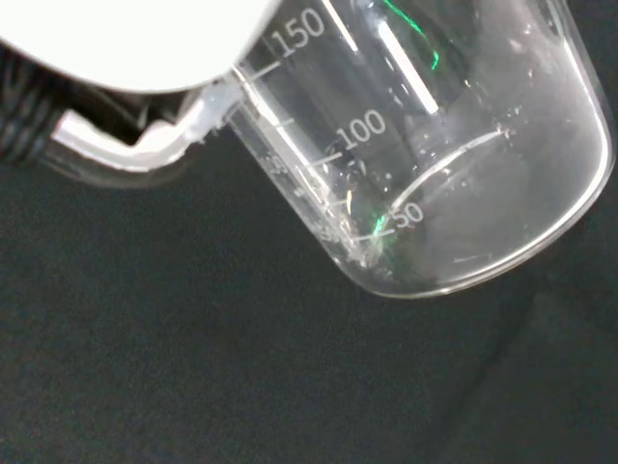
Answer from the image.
1. Please tell me the depth of point 46,314 as seen from the camera.
22.1 centimeters
2. Please tell me the depth of point 8,22 as seen from the camera.
10.9 centimeters
3. Please tell me the depth of point 191,101 as seen from the camera.
13.8 centimeters
4. Please tell me the depth of point 85,287 as seen from the camera.
22.6 centimeters
5. Please tell me the depth of point 229,364 as seen from the camera.
24.6 centimeters
